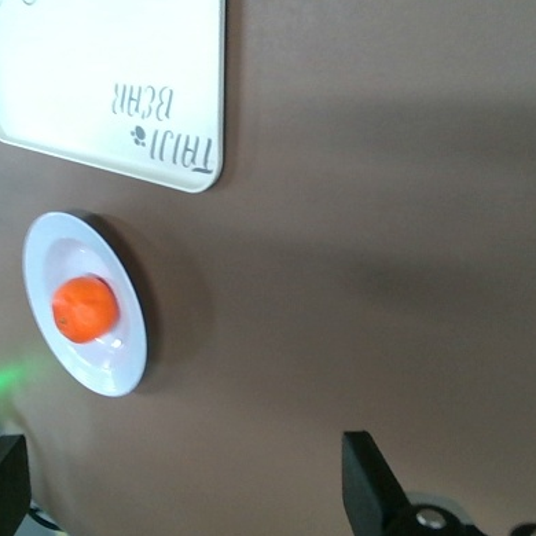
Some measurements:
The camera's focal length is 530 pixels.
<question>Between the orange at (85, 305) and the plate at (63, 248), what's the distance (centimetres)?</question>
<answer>8.1</answer>
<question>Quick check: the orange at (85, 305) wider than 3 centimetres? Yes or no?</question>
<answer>yes</answer>
